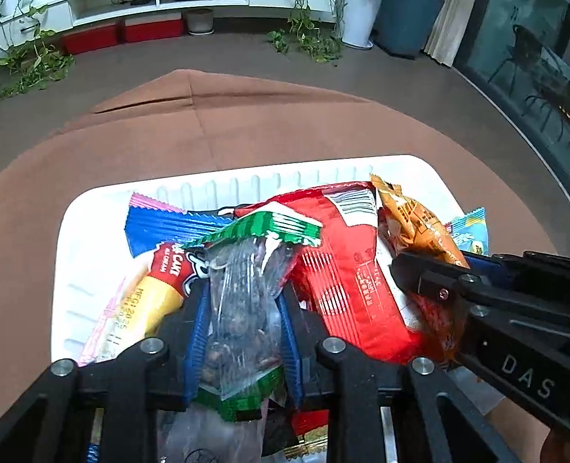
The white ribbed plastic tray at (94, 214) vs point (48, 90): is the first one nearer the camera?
yes
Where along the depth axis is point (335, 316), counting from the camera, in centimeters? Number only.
11.6
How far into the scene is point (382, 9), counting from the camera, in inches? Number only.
59.2
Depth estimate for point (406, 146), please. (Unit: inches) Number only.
11.3
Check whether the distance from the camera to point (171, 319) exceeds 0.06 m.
yes
